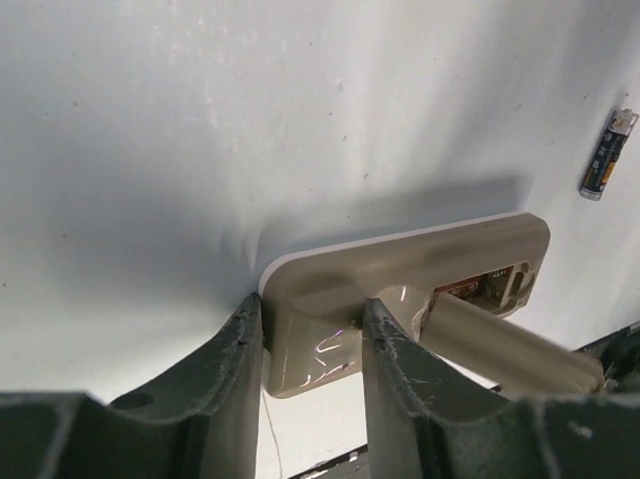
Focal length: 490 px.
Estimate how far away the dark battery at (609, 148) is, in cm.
21.0
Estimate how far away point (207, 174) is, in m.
0.12
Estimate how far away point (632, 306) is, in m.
0.40
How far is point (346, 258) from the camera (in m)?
0.15
